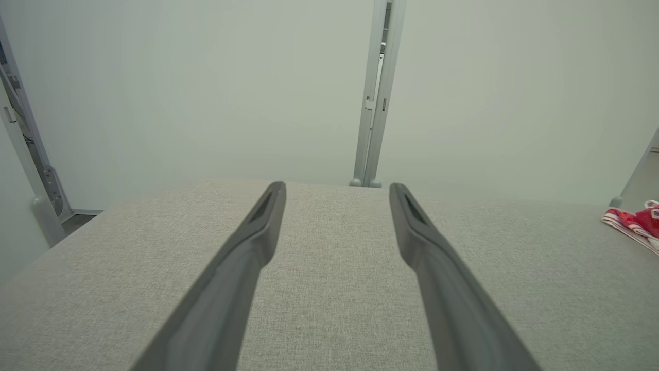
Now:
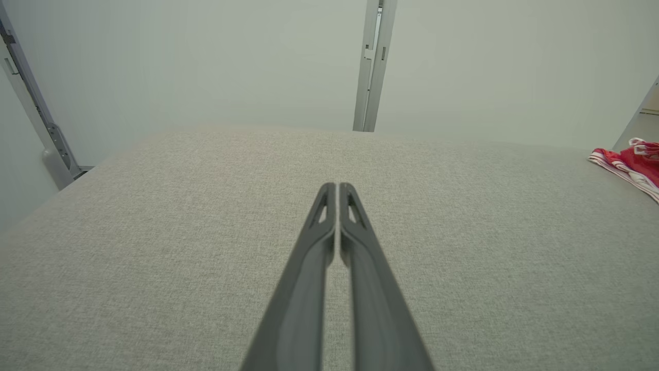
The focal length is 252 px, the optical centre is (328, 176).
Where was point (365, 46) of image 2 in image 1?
[366, 98]
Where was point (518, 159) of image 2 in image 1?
[530, 225]
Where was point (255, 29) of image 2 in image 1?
[257, 81]
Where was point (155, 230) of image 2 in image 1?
[126, 327]
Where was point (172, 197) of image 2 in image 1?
[151, 279]
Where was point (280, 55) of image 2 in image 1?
[281, 105]
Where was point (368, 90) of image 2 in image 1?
[369, 140]
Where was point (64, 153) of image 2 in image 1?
[57, 196]
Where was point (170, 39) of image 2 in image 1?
[173, 89]
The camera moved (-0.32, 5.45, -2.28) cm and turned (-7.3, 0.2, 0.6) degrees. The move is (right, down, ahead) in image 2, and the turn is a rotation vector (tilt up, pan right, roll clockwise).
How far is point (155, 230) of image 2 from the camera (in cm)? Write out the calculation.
In image 1: (126, 327)
Lens distortion: too large to triangulate
Estimated depth ~ 25.6 cm
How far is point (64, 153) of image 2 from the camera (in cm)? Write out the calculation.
In image 1: (57, 196)
Lens distortion: too large to triangulate
Estimated depth ~ 84.6 cm
